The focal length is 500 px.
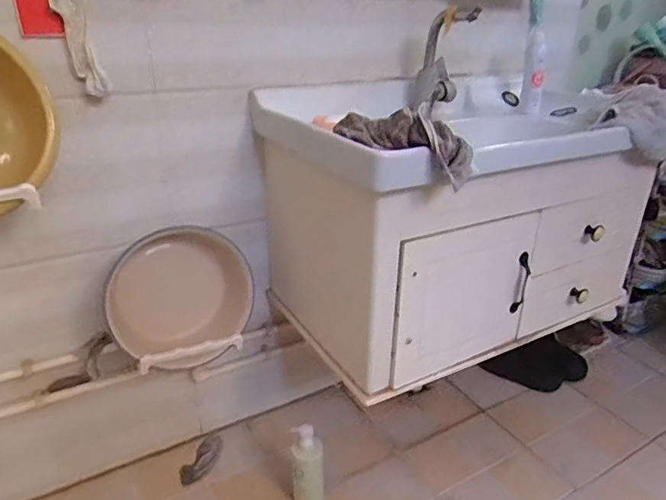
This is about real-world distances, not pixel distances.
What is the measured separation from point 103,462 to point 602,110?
4.675 ft

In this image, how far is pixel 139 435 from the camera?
1.269m

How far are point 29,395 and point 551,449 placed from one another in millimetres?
1272

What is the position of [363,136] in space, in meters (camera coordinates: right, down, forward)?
(0.047, -0.175, 0.774)

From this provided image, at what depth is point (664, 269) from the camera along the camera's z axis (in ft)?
5.788

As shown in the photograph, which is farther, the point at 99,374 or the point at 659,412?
the point at 659,412

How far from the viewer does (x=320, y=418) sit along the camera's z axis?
1355mm

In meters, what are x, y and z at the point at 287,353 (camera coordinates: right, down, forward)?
(-0.121, 0.276, 1.341)

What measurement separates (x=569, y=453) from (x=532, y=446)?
0.091m

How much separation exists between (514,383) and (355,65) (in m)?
1.043

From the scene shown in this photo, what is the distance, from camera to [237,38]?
1.001m

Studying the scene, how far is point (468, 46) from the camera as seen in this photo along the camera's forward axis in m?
1.247

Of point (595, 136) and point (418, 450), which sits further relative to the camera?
point (418, 450)

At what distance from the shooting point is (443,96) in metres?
1.191

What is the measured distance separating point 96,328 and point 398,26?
0.952 meters

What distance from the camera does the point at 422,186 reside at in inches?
29.46

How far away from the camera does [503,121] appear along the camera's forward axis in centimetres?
122.2

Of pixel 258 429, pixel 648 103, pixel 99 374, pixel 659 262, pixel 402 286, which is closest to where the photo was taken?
pixel 402 286

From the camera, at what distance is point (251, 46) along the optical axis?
102.2 cm

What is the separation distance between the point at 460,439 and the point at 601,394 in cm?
48.9

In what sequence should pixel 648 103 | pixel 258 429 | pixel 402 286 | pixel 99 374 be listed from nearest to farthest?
pixel 402 286 → pixel 648 103 → pixel 99 374 → pixel 258 429

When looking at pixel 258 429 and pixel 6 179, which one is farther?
pixel 258 429

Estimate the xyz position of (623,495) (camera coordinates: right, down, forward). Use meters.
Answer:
(0.707, 0.596, 1.219)
